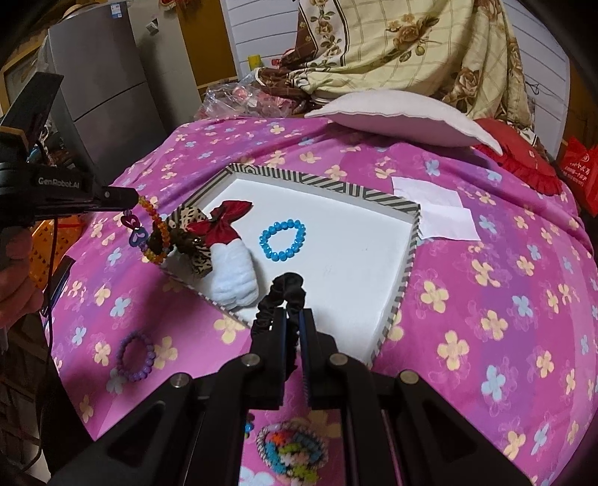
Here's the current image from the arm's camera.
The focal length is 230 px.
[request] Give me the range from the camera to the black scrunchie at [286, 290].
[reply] 12.6 centimeters
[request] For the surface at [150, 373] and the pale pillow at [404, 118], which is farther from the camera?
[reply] the pale pillow at [404, 118]
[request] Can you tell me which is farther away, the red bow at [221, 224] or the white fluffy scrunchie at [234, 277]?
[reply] the red bow
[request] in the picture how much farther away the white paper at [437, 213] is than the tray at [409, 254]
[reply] 5.4 centimeters
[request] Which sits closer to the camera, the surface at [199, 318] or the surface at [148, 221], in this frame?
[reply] the surface at [199, 318]
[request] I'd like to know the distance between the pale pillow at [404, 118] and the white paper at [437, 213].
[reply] 21.5 centimeters
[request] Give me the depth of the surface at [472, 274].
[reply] 22.2 centimeters
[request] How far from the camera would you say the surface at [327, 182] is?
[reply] 31.9 centimeters
